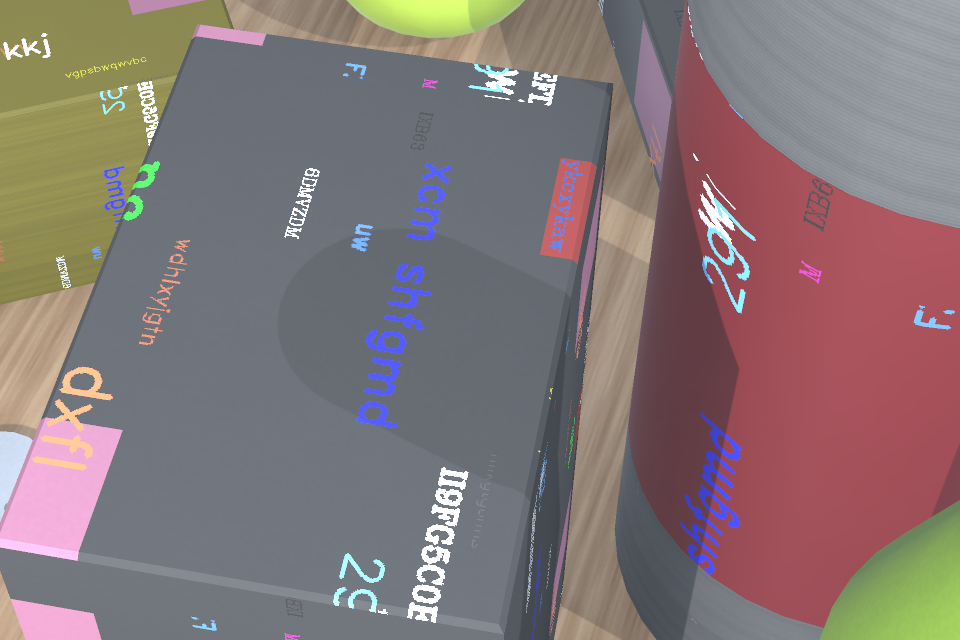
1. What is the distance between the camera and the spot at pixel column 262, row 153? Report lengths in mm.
269
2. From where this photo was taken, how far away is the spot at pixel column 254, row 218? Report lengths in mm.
262
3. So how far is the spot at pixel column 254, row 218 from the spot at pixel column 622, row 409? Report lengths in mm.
183
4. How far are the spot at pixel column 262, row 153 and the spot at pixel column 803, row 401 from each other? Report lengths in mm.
97
